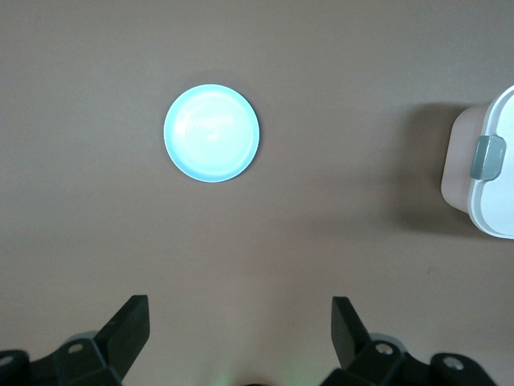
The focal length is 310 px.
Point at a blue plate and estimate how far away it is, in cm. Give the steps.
Pixel: (211, 125)
Endpoints: (211, 84), (211, 182)
Span in the image = 182 - 84 = 98 px
Actual span ~ 18.6 cm
Depth = focal length * actual span / span in the image = 310 * 18.6 / 98 = 58.8 cm
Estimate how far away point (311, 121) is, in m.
0.609
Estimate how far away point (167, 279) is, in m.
0.675
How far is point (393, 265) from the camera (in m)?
0.654
